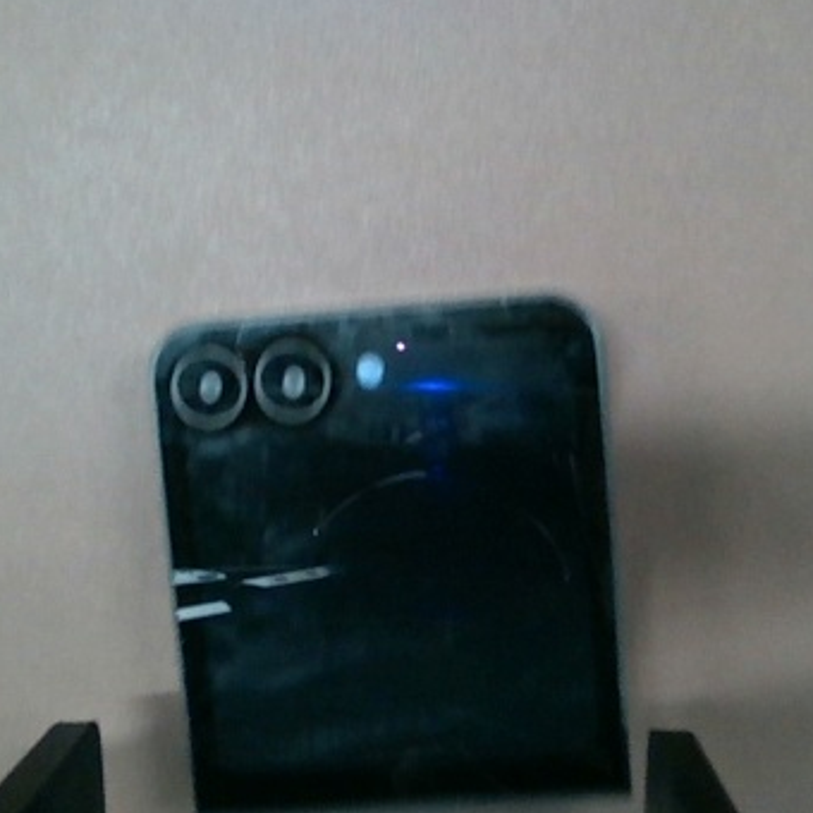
Input: my fingertips and the phone @ 393,558: how far apart? Answer in a sentence.
Output: From the fingertips, the distance to the phone @ 393,558 comes to 1.5 inches.
